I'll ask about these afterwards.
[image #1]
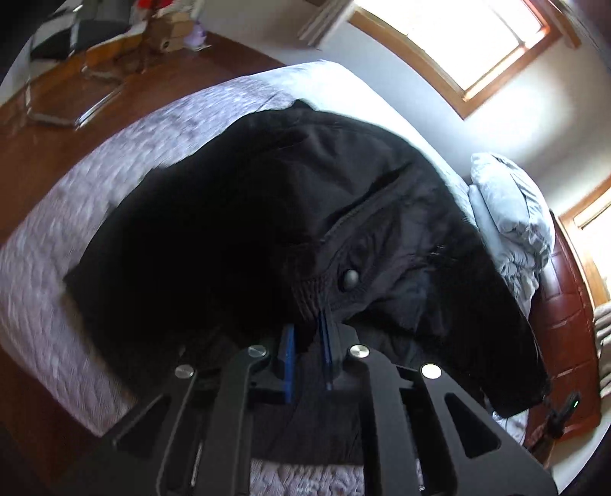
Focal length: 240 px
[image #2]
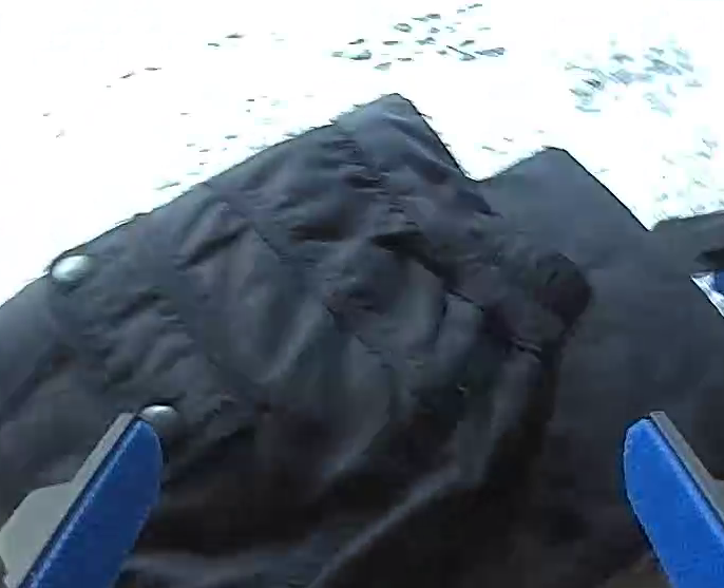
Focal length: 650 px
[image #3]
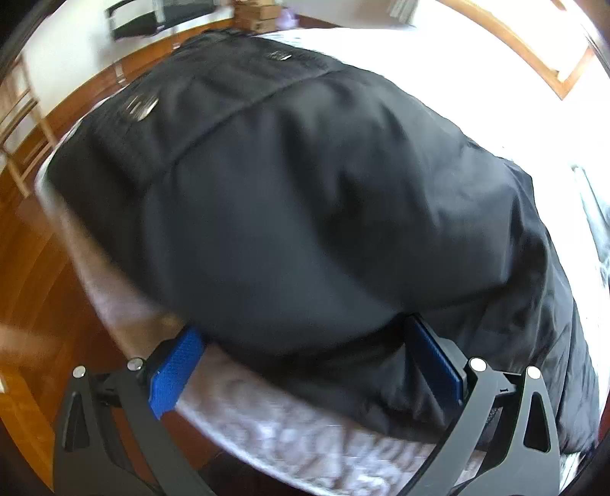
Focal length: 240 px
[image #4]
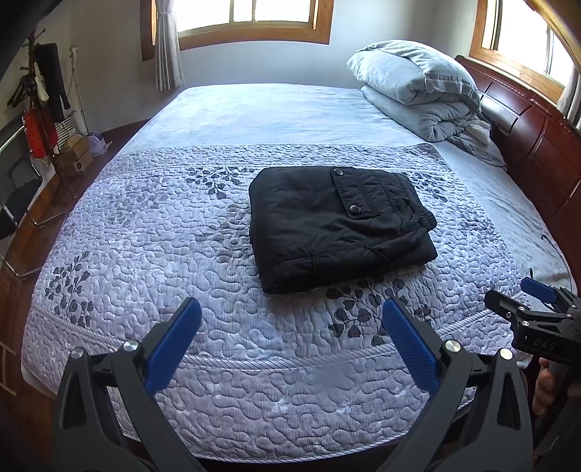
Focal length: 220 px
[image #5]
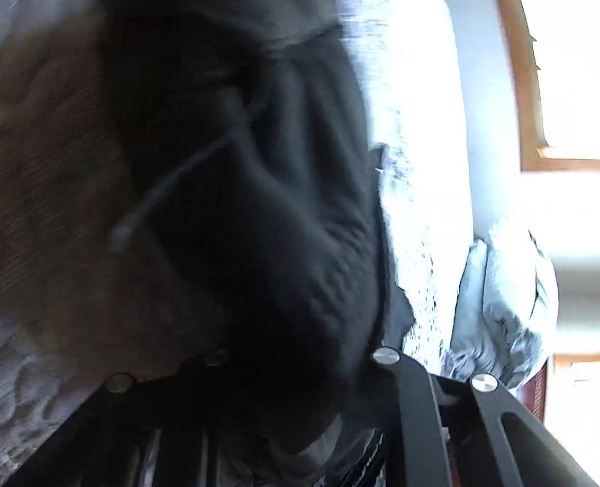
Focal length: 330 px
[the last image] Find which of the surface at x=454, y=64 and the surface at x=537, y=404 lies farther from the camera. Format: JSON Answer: {"value": "surface at x=537, y=404"}
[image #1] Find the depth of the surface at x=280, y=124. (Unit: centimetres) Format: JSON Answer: {"value_cm": 15.1}
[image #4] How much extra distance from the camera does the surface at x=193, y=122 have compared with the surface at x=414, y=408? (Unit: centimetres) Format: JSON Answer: {"value_cm": 52.7}
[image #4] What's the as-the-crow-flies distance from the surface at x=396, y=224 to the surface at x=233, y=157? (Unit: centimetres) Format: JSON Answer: {"value_cm": 46.2}
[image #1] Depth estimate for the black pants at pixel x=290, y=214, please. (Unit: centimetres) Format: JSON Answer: {"value_cm": 12.6}
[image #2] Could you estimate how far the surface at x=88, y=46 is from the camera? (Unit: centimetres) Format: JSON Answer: {"value_cm": 68.8}
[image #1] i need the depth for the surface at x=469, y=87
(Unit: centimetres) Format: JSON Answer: {"value_cm": 117.1}
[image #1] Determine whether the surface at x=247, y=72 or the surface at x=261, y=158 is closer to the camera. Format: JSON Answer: {"value": "surface at x=261, y=158"}
